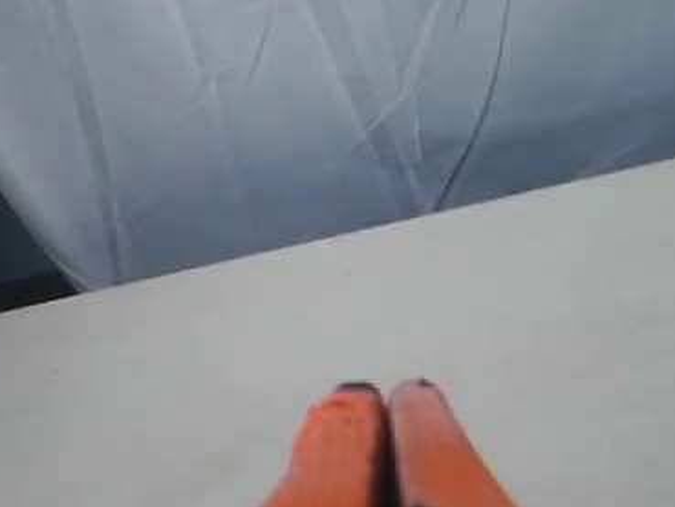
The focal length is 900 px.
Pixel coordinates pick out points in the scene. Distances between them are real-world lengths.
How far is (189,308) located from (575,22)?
1.243 feet

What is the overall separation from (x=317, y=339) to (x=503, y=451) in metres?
0.155

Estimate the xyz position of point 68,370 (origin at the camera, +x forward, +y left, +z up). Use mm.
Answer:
(624, 181, -78)

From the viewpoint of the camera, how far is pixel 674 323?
0.569 meters

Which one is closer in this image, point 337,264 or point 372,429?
point 372,429

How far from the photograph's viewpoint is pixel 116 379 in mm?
608

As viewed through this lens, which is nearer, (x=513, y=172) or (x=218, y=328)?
(x=218, y=328)

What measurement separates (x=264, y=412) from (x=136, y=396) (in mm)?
90

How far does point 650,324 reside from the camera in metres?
0.571

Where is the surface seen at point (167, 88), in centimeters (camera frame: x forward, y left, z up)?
(69.3, 13.0, 12.7)

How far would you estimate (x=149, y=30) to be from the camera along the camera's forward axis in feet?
2.181

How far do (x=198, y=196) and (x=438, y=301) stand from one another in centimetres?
23.8

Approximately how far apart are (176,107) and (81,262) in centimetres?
15.8

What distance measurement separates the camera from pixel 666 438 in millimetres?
499

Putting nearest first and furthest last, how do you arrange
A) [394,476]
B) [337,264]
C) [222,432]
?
[394,476]
[222,432]
[337,264]

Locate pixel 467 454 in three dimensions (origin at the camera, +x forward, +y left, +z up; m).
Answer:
(0.097, -0.014, -0.021)

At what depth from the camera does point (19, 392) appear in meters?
0.615

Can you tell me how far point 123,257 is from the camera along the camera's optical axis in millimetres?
764

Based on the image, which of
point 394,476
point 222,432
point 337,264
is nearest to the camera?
point 394,476

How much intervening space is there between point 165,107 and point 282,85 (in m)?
0.092

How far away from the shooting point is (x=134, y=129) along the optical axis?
27.78 inches

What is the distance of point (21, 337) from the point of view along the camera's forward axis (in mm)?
662

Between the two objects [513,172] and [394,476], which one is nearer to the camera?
[394,476]
